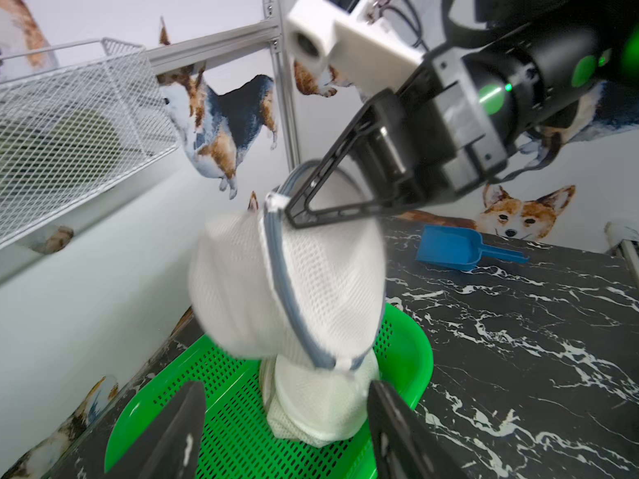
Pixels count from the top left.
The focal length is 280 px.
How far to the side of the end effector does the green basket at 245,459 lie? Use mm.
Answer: Estimate: 56 mm left.
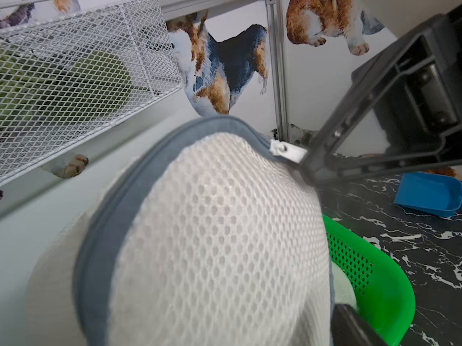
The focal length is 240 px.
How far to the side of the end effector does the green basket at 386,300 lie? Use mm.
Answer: Estimate: 195 mm right.
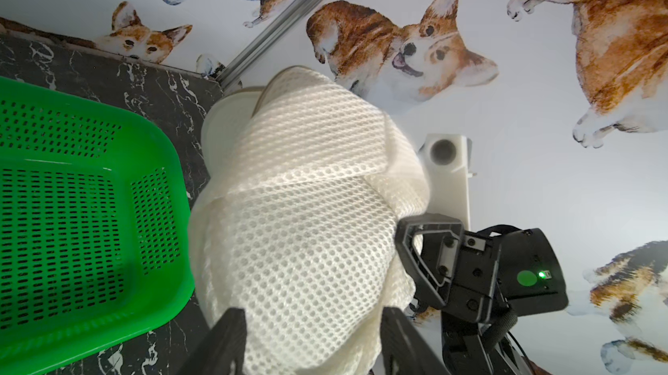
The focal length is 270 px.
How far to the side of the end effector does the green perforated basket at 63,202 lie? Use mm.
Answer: Estimate: 330 mm left.
